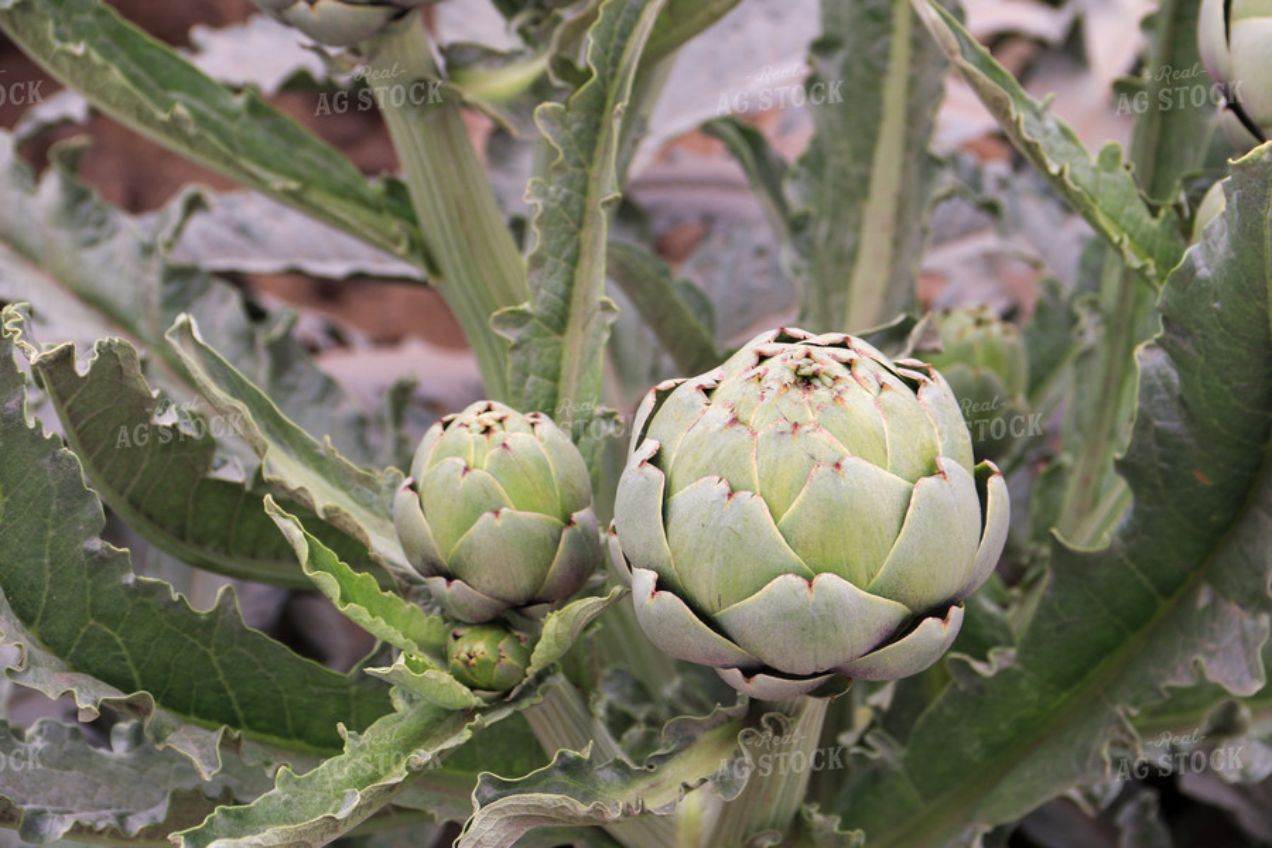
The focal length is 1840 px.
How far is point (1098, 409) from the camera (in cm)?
67.5
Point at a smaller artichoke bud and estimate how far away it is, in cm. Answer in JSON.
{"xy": [498, 513], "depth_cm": 46.7}
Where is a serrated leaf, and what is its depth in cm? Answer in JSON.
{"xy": [298, 457], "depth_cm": 51.7}
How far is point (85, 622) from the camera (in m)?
0.503
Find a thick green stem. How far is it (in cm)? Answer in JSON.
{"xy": [450, 198], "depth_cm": 59.2}
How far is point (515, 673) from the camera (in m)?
0.477
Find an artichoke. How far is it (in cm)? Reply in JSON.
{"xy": [806, 516], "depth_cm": 43.2}
